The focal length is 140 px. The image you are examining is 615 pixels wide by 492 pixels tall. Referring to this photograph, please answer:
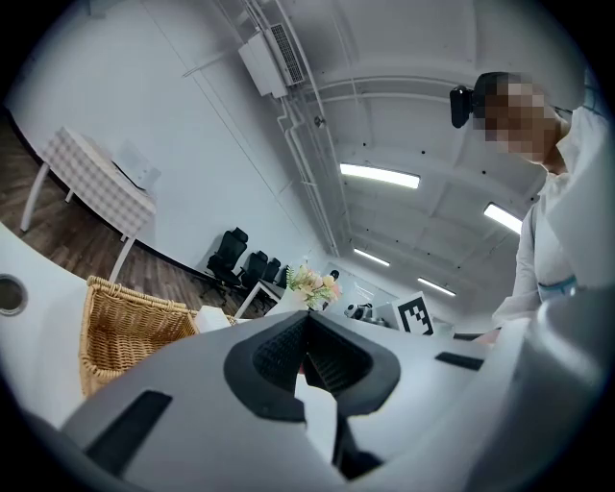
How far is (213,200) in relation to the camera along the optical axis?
6.364 feet

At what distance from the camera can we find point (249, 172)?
222.6 cm

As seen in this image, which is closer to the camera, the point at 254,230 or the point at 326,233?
the point at 254,230

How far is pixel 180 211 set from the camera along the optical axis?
159.6 centimetres

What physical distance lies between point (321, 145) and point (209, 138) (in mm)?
1919

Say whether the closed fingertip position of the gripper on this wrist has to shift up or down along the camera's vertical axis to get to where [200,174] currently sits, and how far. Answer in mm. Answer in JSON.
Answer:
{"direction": "up", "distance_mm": 1011}

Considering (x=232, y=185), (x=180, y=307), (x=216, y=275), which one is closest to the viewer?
(x=180, y=307)

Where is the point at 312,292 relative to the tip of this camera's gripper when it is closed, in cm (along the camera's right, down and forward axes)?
(0.5, 7.2, 24.8)

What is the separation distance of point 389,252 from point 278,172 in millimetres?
4205

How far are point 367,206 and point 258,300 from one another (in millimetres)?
3663

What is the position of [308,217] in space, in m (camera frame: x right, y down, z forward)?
(0.041, -0.723, 4.027)

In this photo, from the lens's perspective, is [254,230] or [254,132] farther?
[254,230]

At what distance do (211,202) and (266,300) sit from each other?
96.97 inches

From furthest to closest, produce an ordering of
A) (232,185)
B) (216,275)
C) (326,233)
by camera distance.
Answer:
(326,233) → (232,185) → (216,275)

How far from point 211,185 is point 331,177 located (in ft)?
8.601

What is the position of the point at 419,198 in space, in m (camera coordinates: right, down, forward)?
(2.313, -0.930, 2.497)

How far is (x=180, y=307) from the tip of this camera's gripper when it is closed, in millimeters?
259

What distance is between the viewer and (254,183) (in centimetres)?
237.5

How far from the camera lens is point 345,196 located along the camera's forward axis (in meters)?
3.951

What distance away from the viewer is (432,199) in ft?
7.506

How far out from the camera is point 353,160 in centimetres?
275.8

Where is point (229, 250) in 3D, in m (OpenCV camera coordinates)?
(-1.290, 0.116, 2.224)

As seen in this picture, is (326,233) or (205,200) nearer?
(205,200)

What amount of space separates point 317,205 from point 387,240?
2.676 m

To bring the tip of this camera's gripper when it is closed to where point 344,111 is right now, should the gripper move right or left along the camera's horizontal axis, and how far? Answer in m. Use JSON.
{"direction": "right", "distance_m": 0.611}

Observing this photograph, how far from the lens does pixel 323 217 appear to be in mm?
3714

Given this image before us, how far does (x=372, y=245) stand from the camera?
194.56 inches
